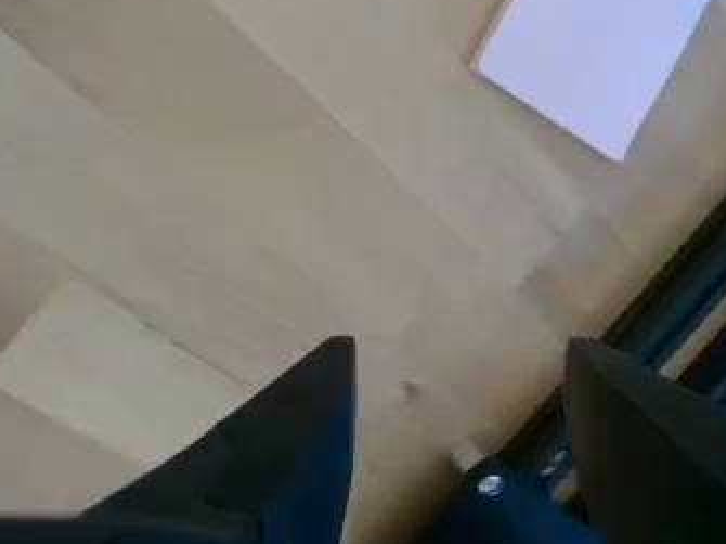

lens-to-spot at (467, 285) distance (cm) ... 28
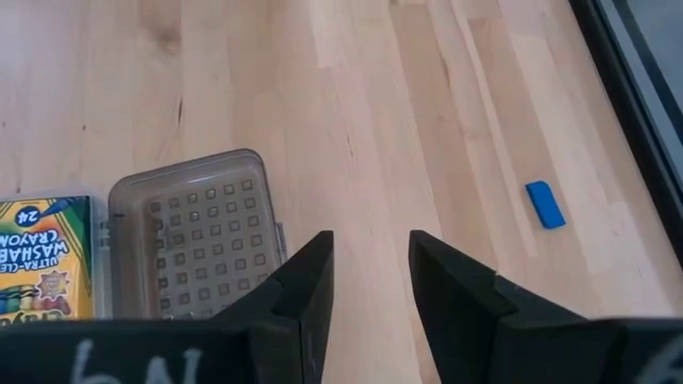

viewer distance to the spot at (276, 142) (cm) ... 35
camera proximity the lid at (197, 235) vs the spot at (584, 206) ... lid at (197, 235)
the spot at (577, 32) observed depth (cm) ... 43
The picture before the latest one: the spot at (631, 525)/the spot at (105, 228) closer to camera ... spot at (631, 525)
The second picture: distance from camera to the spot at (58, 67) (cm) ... 34
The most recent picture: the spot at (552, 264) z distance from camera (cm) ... 34
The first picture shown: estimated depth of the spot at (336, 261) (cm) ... 26
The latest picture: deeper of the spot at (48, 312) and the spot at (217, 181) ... spot at (217, 181)
